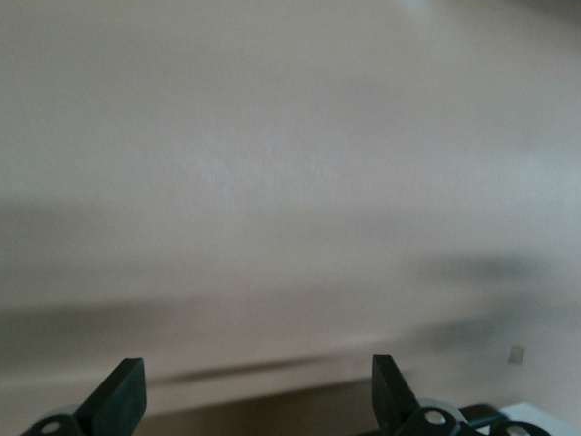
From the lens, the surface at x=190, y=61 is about 11.3 in away.
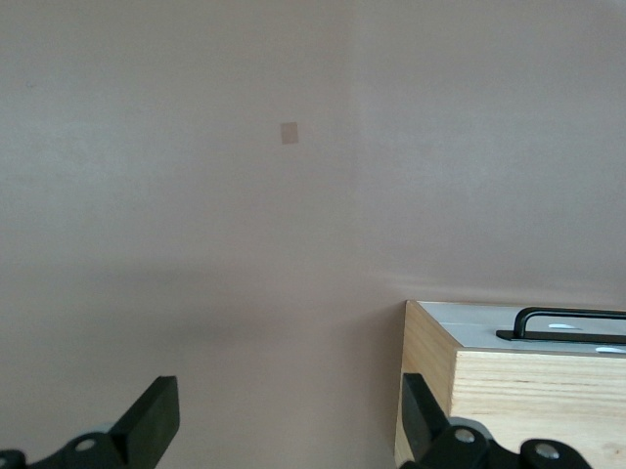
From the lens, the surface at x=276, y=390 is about 23.2 in away.
